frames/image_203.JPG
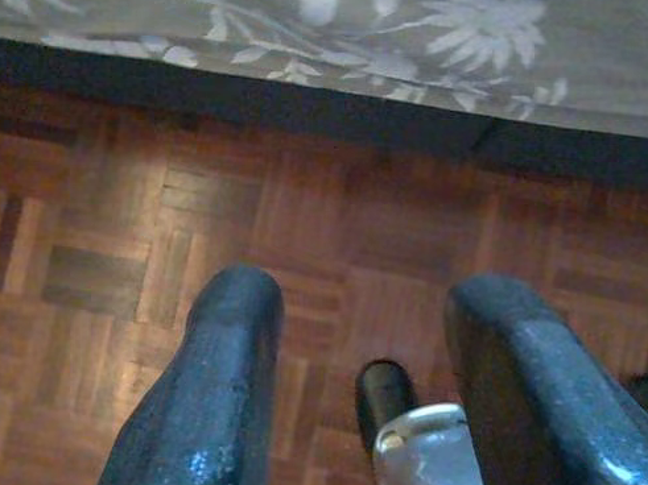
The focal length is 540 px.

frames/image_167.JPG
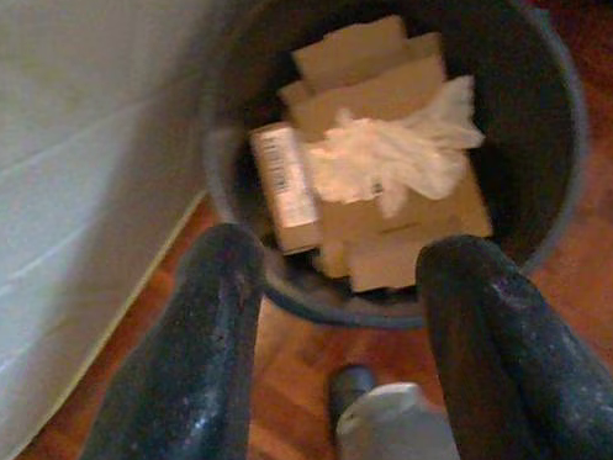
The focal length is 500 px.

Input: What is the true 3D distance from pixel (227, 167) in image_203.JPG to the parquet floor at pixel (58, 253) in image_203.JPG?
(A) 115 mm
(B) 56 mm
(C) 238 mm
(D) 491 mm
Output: C
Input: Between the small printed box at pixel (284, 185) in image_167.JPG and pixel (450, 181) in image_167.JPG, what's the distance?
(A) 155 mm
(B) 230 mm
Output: A
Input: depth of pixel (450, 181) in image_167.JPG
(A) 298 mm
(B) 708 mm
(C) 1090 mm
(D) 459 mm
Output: D
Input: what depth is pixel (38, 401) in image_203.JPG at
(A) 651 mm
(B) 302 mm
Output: A
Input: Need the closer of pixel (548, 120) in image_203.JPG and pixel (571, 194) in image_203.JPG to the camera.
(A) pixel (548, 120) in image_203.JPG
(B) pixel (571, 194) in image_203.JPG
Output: A
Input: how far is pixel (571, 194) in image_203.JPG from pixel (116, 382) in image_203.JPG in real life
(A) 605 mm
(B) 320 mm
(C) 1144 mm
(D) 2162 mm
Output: A
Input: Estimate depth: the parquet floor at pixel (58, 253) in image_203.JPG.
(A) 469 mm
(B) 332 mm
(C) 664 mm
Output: C
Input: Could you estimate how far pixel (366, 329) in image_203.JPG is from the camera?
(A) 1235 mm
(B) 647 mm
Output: B
